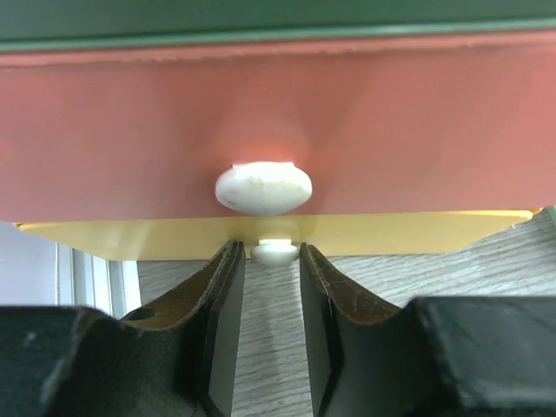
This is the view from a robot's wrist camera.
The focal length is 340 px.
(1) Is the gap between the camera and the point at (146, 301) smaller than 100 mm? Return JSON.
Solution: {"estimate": false}
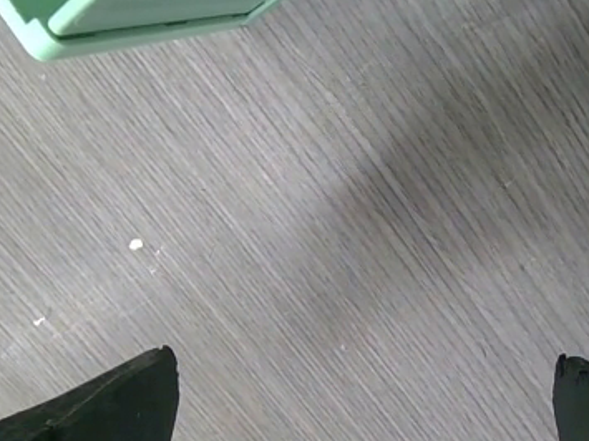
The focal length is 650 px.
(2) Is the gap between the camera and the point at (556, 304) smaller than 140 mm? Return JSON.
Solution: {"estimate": false}
